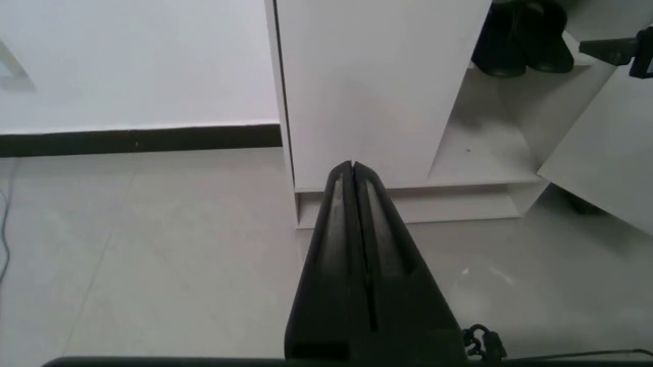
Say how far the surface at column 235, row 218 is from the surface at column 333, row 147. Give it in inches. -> Approx. 10.0 inches
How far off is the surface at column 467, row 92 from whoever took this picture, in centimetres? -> Approx. 59.2 centimetres
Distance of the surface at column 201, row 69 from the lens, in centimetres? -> Approx. 54.8 centimetres
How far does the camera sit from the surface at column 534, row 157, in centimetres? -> Approx. 50.4 centimetres
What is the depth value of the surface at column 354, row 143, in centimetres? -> Approx. 41.3 centimetres
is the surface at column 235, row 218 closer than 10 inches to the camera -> No
